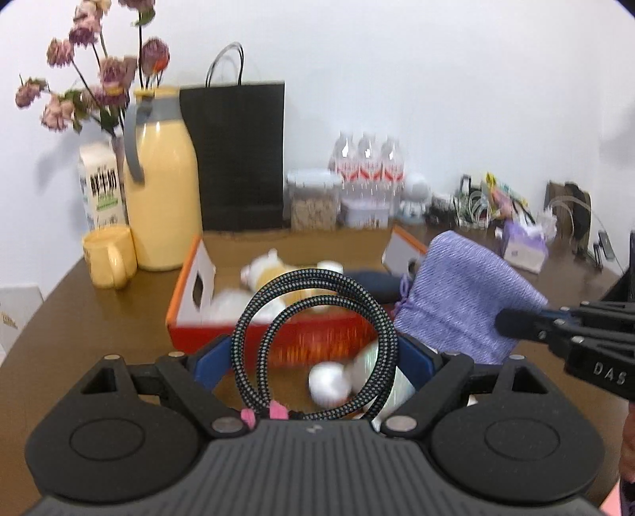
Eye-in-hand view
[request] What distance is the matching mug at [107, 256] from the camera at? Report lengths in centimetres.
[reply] 38.4
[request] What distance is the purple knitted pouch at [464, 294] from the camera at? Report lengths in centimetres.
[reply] 19.9
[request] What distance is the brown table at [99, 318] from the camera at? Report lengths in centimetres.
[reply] 33.8
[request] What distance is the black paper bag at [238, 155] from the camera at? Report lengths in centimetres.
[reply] 56.2
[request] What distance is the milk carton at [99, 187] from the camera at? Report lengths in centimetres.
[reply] 45.1
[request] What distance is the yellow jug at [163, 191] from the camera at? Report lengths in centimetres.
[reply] 42.5
